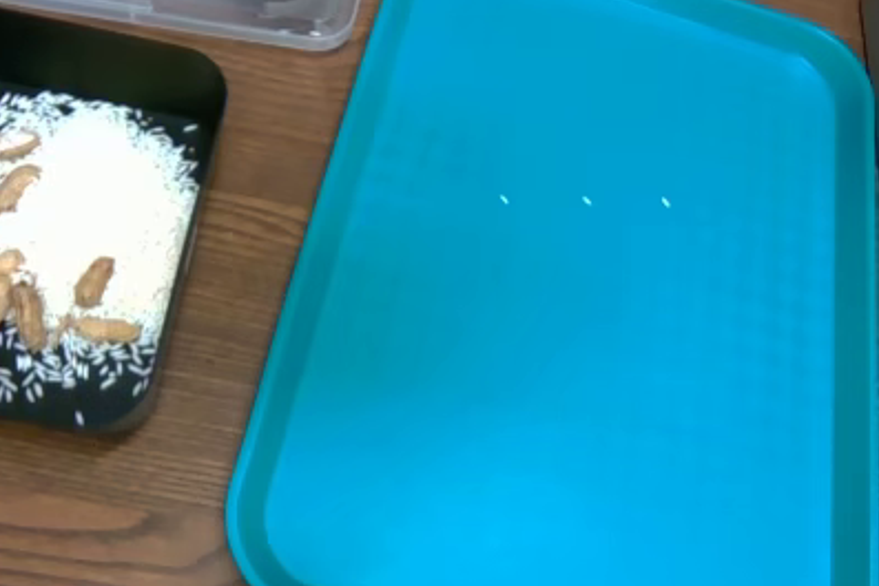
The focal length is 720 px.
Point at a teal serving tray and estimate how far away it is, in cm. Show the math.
Pixel: (556, 487)
Endpoints: (299, 262), (875, 386)
Size in pixels = √((875 − 299)² + (386 − 262)²) = 589 px
Physical size ≈ 30.0 cm
Distance = focal length × physical size ÷ size in pixels = 720 × 30.0 ÷ 589 = 36.7 cm
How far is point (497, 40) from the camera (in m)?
0.415
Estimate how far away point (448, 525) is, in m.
0.324
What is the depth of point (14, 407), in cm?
30.5
